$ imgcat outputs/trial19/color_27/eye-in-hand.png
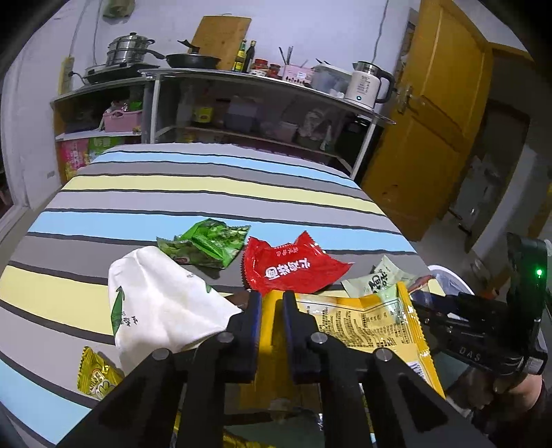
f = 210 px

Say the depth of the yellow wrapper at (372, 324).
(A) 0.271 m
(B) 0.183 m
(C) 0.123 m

C

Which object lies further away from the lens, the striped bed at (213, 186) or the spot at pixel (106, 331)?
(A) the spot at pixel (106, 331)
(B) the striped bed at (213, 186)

B

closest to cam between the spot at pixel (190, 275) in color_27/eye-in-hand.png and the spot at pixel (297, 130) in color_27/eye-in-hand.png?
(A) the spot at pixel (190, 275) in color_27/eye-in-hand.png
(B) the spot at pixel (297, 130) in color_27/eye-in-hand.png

A

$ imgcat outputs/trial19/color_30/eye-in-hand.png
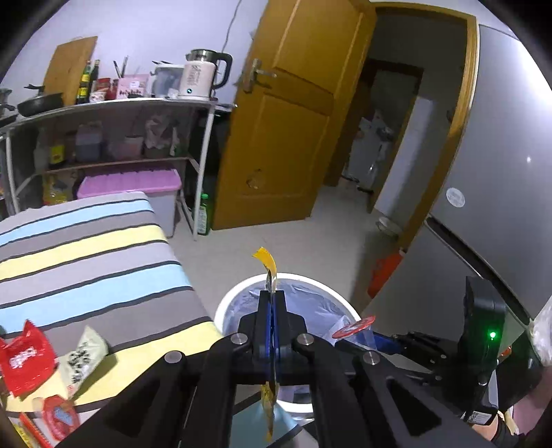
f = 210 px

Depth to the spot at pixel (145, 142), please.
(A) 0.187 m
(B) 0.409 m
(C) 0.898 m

C

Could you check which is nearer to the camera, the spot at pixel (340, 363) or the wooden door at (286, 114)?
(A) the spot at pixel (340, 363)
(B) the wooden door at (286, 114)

A

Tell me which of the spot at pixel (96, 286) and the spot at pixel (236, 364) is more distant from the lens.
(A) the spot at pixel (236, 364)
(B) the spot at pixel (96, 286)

B

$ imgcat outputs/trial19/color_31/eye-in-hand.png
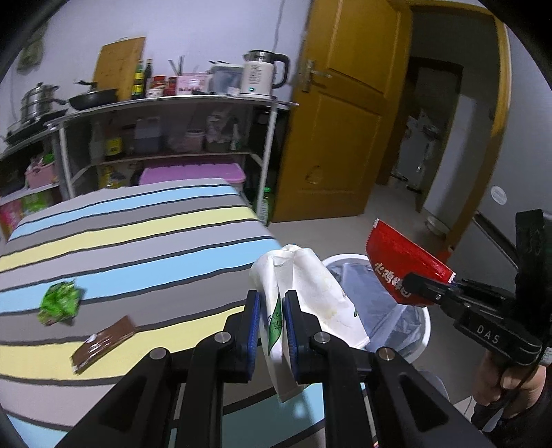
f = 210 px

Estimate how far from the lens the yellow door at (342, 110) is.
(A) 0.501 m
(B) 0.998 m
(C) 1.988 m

B

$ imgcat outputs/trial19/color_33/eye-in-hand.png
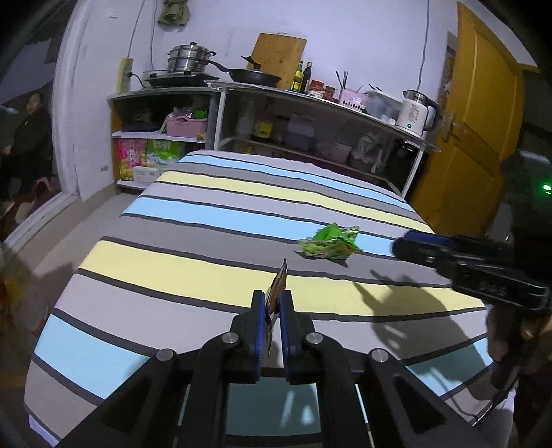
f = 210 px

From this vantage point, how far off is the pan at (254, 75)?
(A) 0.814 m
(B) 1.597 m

A

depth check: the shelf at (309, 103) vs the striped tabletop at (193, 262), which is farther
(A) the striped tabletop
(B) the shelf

B

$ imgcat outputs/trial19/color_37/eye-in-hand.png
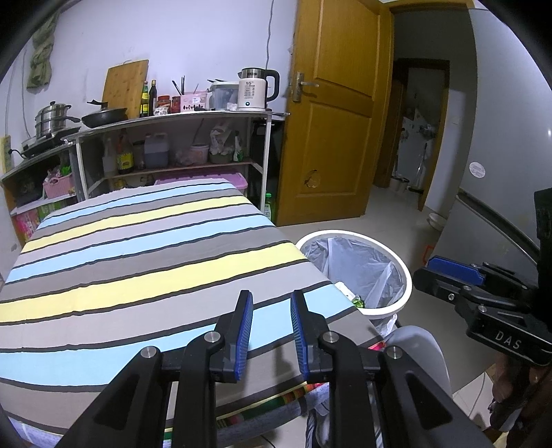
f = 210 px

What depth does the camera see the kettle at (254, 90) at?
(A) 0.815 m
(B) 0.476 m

A

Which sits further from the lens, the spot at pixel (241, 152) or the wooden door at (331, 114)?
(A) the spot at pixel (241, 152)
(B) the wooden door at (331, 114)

A

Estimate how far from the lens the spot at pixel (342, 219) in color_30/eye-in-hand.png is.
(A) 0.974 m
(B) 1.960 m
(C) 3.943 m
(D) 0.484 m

B

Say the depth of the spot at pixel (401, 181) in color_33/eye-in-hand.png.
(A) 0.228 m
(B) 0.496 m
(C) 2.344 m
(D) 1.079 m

D

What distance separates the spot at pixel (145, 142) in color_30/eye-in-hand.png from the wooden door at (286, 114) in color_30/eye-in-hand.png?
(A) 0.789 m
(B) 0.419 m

A

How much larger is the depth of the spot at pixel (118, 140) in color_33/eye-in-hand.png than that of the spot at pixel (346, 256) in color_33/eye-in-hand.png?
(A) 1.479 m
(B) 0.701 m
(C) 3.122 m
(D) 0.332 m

B

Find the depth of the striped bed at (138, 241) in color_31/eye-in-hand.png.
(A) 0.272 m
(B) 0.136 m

A

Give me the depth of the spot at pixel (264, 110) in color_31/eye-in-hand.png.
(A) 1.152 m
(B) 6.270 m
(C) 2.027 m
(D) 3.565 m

A

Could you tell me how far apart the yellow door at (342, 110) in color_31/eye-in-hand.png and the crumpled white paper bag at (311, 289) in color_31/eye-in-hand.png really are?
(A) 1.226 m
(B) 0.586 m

A

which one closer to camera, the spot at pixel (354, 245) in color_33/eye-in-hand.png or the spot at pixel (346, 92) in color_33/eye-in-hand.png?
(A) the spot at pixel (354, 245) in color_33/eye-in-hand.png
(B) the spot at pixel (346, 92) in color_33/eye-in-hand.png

A

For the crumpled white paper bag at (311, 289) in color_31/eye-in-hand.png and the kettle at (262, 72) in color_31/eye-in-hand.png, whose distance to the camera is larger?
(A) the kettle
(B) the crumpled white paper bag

A

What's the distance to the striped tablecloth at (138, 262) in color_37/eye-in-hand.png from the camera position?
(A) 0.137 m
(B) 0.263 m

B

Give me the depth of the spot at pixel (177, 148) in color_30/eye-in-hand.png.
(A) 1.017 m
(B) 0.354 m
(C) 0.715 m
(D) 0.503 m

A

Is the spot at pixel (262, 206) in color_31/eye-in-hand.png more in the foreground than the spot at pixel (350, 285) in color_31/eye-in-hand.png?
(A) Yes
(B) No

B

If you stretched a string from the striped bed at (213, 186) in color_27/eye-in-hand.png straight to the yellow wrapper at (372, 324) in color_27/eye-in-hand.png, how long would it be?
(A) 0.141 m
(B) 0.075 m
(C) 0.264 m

C

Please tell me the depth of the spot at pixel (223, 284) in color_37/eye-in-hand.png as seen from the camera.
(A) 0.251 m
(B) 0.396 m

A

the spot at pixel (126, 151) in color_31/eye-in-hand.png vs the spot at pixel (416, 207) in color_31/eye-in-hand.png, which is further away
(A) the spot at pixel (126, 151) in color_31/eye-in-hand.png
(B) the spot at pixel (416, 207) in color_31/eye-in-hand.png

B

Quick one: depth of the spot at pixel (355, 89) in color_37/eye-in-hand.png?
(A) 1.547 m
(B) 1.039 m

B

